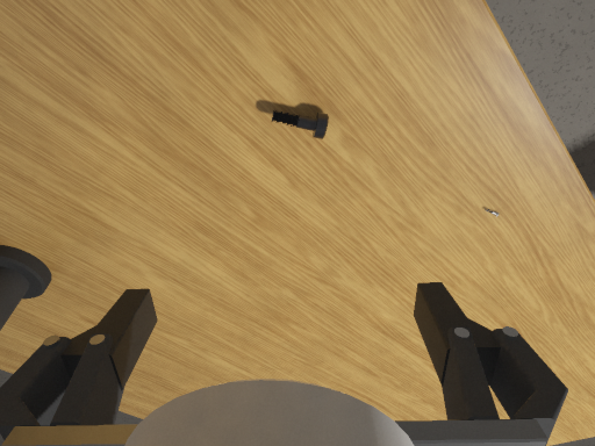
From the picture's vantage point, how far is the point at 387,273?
500 mm

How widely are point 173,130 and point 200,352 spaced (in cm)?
42.6

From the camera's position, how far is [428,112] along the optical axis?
347 millimetres

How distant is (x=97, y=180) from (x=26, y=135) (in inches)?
2.93

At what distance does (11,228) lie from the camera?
1.530ft

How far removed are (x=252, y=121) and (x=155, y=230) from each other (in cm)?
19.5

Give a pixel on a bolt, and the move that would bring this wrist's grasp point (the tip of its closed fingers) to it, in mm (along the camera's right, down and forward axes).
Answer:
(305, 122), offset (12, -121, 185)

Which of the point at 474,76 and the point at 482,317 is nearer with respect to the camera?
the point at 474,76

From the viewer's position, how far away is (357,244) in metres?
0.466

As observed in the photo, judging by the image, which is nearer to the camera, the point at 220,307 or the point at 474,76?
the point at 474,76

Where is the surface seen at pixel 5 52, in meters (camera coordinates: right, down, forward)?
(-0.247, -0.144, 0.324)

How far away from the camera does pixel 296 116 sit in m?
0.342

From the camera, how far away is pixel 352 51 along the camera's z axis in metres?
0.314

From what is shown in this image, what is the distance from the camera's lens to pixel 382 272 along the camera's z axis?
49.9cm

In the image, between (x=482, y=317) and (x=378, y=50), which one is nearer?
(x=378, y=50)

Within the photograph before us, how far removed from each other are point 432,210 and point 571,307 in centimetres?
28.9

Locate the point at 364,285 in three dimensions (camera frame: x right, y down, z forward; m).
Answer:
(0.090, 0.084, 0.518)

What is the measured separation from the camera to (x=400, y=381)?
0.704 m
